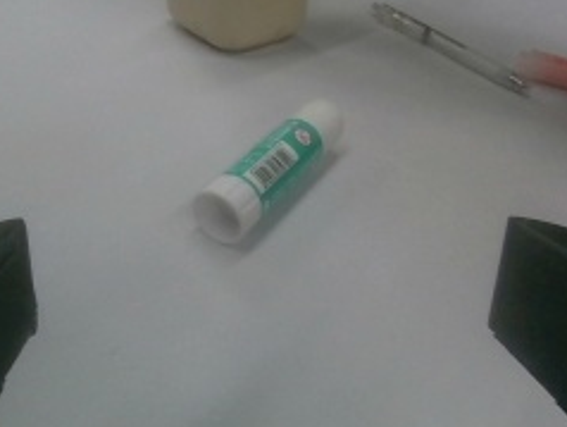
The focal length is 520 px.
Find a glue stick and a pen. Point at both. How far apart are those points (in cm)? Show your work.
Glue stick: pixel (256, 184), depth ≈ 20.9 cm
Pen: pixel (396, 20), depth ≈ 40.0 cm
Offset across the image ≈ 18.6 cm
Depth offset = 40.0 - 20.9 = 19.1 cm
Total distance = √(offset across the image² + depth offset²) = √(18.6² + 19.1²) = 26.7 cm
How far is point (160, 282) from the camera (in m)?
0.197
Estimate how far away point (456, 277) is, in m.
0.211
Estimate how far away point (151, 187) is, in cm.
23.8
